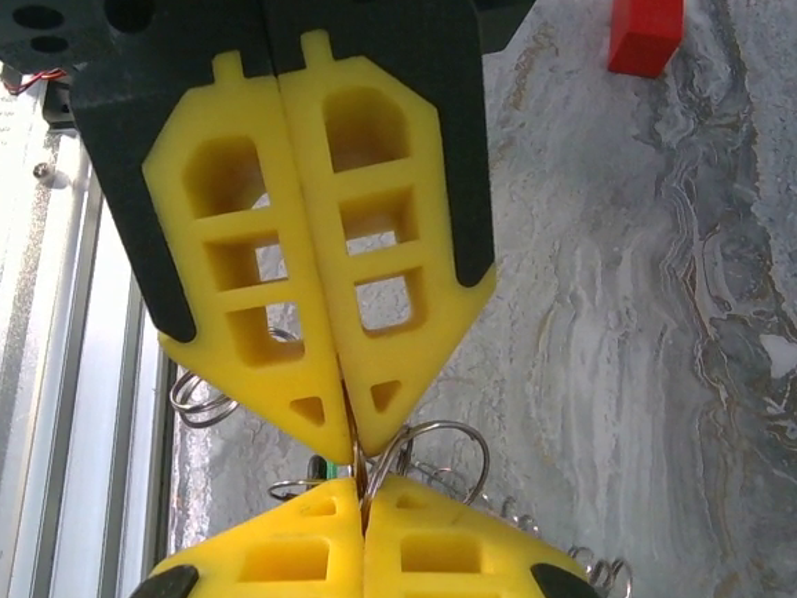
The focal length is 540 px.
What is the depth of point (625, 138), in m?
0.301
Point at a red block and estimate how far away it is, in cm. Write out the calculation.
Pixel: (648, 2)
Opposite edges: (613, 19), (683, 25)
Apparent size = sqrt((683 - 613)**2 + (25 - 19)**2) = 70 px
Actual size ~ 3.8 cm
Distance = focal length * actual size / apparent size = 540 * 3.8 / 70 = 29.3 cm
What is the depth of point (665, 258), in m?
0.275
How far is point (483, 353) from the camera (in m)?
0.260
